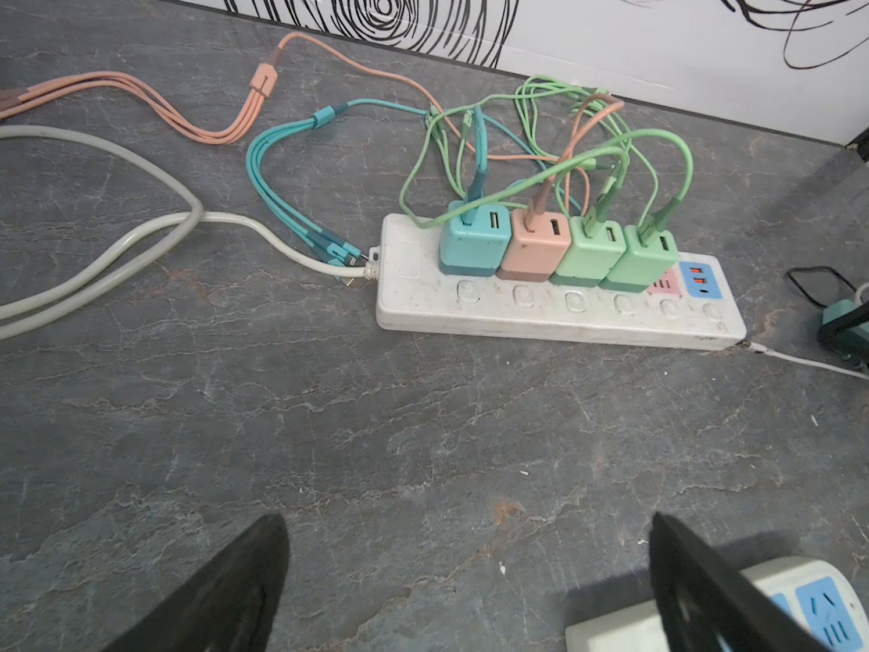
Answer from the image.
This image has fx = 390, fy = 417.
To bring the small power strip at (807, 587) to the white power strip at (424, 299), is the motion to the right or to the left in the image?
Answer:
Left.
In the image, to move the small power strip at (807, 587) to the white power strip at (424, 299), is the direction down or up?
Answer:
Up.
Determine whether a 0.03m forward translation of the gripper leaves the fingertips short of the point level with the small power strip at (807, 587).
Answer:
Yep.
